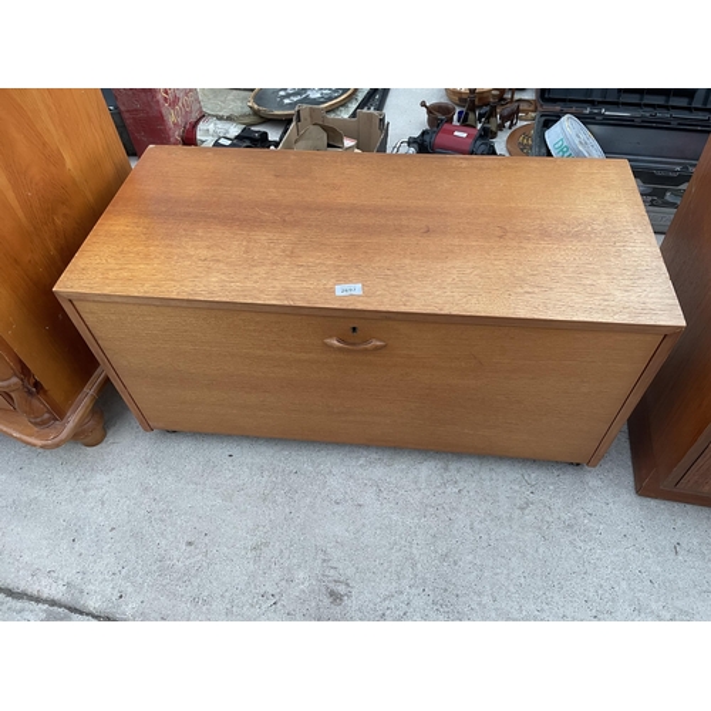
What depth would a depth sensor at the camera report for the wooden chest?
Around 1.26 m.
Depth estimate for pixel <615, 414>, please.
Around 1.38 m.
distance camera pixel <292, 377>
Around 1.40 m.
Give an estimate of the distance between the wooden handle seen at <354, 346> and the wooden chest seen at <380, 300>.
Around 0.10 m.
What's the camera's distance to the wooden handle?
Around 1.32 m.
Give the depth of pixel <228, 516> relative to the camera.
Around 1.52 m.
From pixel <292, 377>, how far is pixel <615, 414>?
Around 0.54 m.
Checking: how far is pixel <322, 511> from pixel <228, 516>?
Around 0.17 m.
